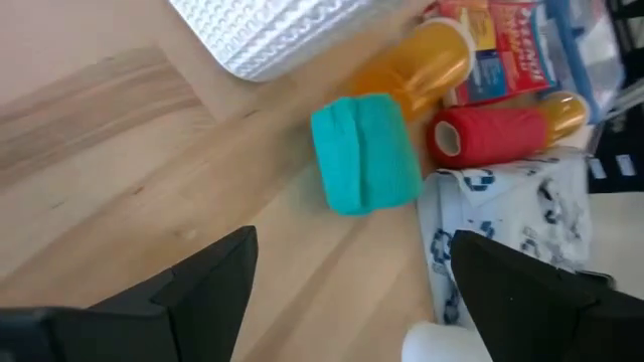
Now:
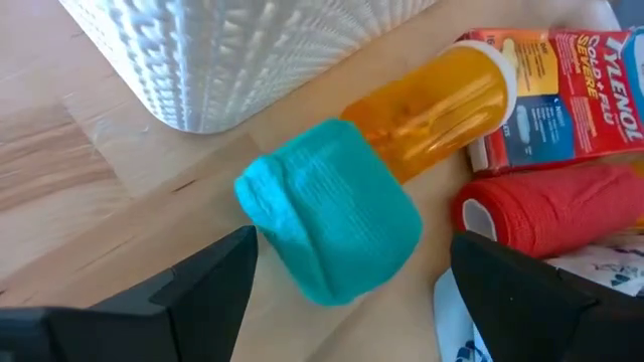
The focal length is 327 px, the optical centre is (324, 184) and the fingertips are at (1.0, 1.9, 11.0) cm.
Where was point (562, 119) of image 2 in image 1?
[499, 67]
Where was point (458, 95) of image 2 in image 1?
[438, 61]
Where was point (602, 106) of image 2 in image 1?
[520, 57]
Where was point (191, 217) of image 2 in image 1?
[257, 138]
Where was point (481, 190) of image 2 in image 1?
[452, 116]
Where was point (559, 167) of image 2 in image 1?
[498, 101]
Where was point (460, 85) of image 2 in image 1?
[439, 54]
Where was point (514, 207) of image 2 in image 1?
[474, 127]
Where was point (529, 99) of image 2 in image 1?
[478, 52]
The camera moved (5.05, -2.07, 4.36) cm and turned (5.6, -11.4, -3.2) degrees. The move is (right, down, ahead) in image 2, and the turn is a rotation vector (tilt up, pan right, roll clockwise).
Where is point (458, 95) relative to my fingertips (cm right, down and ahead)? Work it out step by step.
In image 1: (438, 61)
Lens distortion: small
With the camera's turn undone = (438, 61) rotated by (-5.6, 11.4, 3.2) degrees = (519, 95)
Parallax in x = 519 - 458 = 61 px
Pixels from centre = 519 - 324 = 195 px
Depth = (focal length * move right - pixels from centre * move ahead) / parallax = (327 * 5.05 - 195 * 4.36) / 61 = (1651.35 - 850.2) / 61 = 801.15 / 61 = 13.1 cm
Right of the camera = (x - centre x) * depth / focal length = (458 - 324) * 13.1 / 327 = 5.4 cm
Down from the camera = (y - centre y) * depth / focal length = (95 - 184) * 13.1 / 327 = -3.6 cm
From the fingertips = (right, down, depth) - fingertips = (5.4, -3.6, 13.1) - (1.0, 1.9, 11.0) = (4.4, -5.5, 2.1) cm
Between the fingers? no
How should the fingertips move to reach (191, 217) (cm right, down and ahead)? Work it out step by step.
In image 1: (257, 138)
Lens distortion: small
With the camera's turn undone = (257, 138) rotated by (-5.6, 11.4, 3.2) degrees = (325, 169)
Parallax in x = 325 - 191 = 134 px
Pixels from centre = 325 - 324 = 1 px
Depth = (focal length * move right - pixels from centre * move ahead) / parallax = (327 * 5.05 - 1 * 4.36) / 134 = (1651.35 - 4.36) / 134 = 1646.99 / 134 = 12.3 cm
Right of the camera = (x - centre x) * depth / focal length = (191 - 324) * 12.3 / 327 = -5.0 cm
Down from the camera = (y - centre y) * depth / focal length = (217 - 184) * 12.3 / 327 = 1.2 cm
From the fingertips = (right, down, depth) - fingertips = (-5.0, 1.2, 12.3) - (1.0, 1.9, 11.0) = (-6.0, -0.7, 1.3) cm
Between the fingers? no
